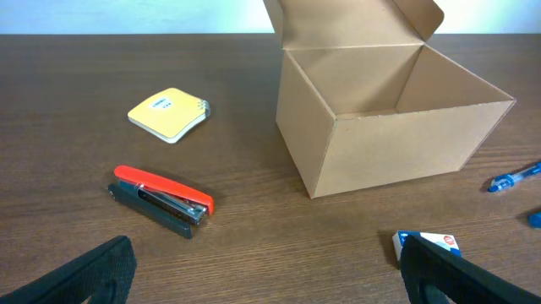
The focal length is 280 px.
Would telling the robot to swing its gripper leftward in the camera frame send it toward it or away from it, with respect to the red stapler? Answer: toward it
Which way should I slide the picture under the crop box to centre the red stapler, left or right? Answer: right
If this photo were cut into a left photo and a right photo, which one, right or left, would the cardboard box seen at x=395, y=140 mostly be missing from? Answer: left
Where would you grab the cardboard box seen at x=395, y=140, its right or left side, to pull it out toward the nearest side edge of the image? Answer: right
